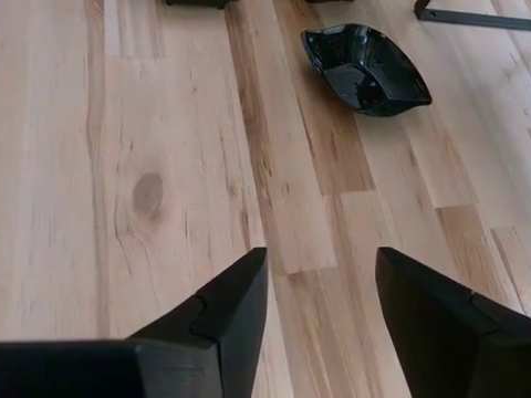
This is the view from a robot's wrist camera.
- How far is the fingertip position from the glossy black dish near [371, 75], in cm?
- 21.2 centimeters.
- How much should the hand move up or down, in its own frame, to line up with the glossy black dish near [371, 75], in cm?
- 4.7 centimeters up.
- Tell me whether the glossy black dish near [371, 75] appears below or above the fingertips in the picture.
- Above.
